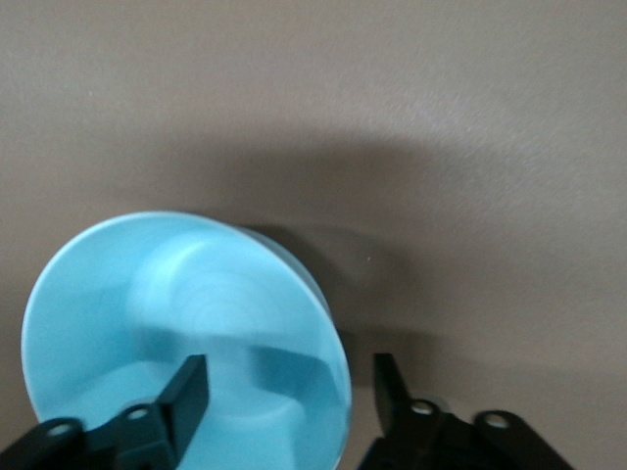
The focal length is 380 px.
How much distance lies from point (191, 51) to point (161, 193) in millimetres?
60

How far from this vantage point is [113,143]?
16.5cm

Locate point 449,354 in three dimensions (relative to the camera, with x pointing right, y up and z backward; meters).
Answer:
(0.055, -0.049, -0.155)

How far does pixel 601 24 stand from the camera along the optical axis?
0.13 m

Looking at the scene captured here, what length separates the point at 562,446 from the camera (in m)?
0.15

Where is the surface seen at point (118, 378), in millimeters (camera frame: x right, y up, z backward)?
(-88, -63, -166)

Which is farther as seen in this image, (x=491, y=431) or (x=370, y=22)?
(x=370, y=22)

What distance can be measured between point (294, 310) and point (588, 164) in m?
0.12

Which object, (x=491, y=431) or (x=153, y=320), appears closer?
(x=491, y=431)

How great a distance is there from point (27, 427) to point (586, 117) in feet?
0.97

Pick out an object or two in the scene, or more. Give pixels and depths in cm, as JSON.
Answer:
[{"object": "blue bowl", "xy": [187, 334], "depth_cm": 17.3}]

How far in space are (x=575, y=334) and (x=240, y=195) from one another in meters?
0.14

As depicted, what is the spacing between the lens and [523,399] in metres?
0.15

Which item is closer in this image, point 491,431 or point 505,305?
point 491,431

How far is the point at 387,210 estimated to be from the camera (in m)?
0.15

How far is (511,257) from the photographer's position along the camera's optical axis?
14.5 centimetres

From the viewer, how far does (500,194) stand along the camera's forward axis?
5.58 inches

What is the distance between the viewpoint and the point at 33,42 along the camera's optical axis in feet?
0.54
